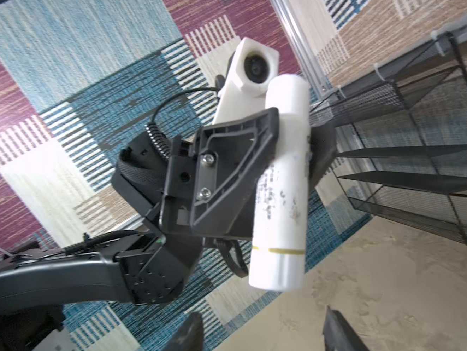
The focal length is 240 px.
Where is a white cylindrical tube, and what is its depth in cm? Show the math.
Position in the image: (281, 211)
Edges: (275, 290), (289, 74)
Size in the image = √((289 − 275)² + (290 − 74)²) = 216 px
Actual size ≈ 8.9 cm
Depth = focal length × actual size / size in the image = 240 × 8.9 / 216 = 9.9 cm
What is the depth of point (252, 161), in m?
0.107
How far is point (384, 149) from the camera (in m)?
0.595
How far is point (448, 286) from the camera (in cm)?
44.6
